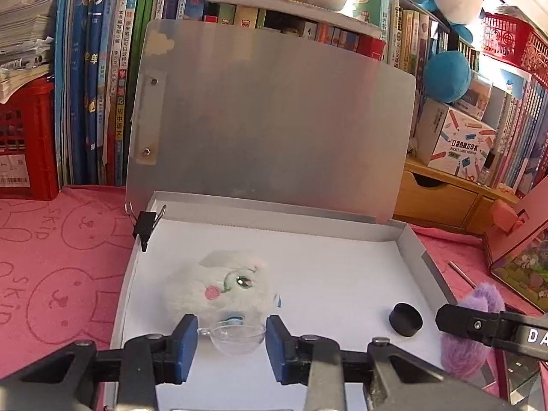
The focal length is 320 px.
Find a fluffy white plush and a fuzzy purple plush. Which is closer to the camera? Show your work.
Fluffy white plush: pixel (229, 285), depth ≈ 22.2 cm
Fuzzy purple plush: pixel (464, 356), depth ≈ 16.0 cm
Depths: 16.0 < 22.2
Closer to the camera: fuzzy purple plush
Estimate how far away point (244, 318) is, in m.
0.215
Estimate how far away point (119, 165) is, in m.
0.352
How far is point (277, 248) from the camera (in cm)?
32.5
